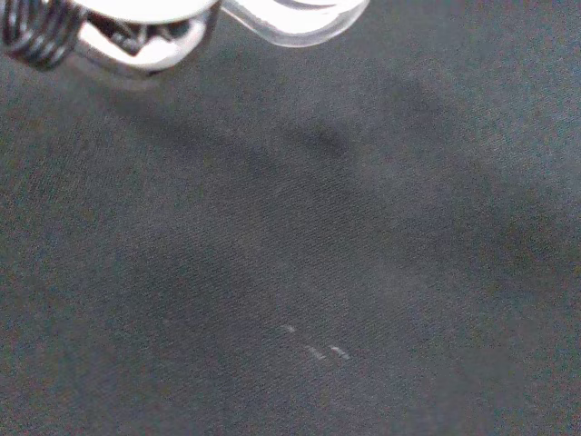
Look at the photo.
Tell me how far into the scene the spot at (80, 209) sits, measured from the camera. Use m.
0.145

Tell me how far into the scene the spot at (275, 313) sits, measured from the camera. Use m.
0.146

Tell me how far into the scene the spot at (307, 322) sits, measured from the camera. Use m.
0.147

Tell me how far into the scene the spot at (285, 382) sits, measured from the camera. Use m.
0.139

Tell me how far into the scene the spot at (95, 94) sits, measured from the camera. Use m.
0.160

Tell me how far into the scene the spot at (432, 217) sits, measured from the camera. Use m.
0.171

